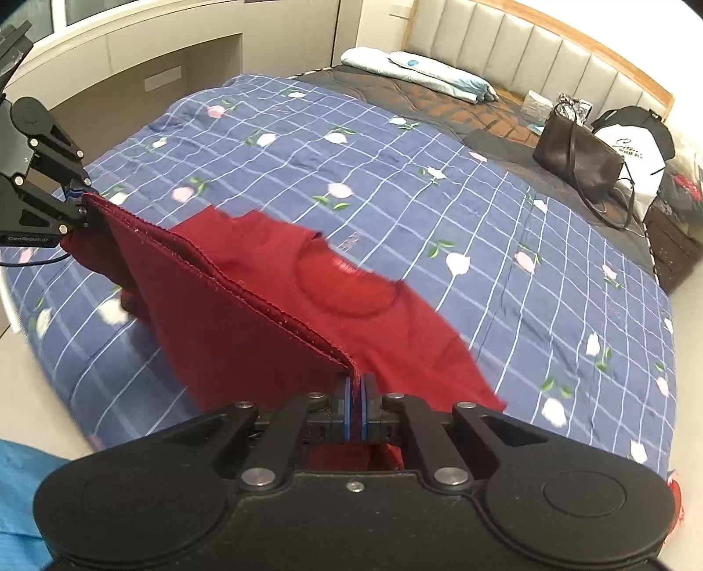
<question>Estimate the distance between the camera and the spot at pixel <426, 122>. I need it in m.</question>
<answer>0.912</answer>
<question>camera to the shirt near <396, 316> distance pls
I need it in m.</question>
<answer>0.437</answer>
<question>Give a pixel on a padded headboard, and its distance along the optical axis in m.</question>
<answer><549, 57>, 1.056 m</answer>
<question>Which one is more in the foreground, the spot at pixel <600, 202> or the spot at pixel <152, 113>?</question>
<answer>spot at pixel <600, 202></answer>
<question>Locate the dark handbag with one point.</question>
<answer><576, 158></answer>
